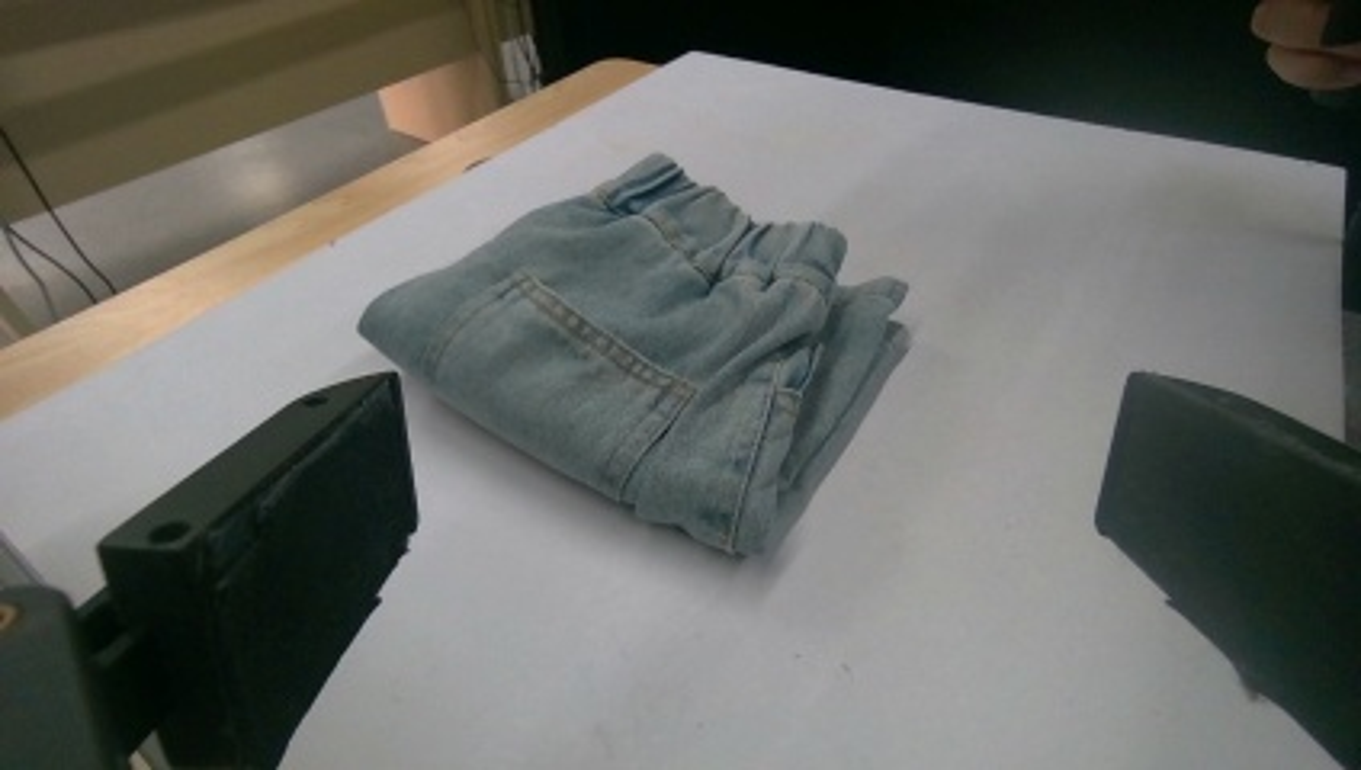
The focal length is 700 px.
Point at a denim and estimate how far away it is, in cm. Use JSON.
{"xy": [643, 335], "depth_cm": 27.4}
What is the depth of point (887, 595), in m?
0.239
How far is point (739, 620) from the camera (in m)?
0.234
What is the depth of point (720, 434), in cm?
24.3
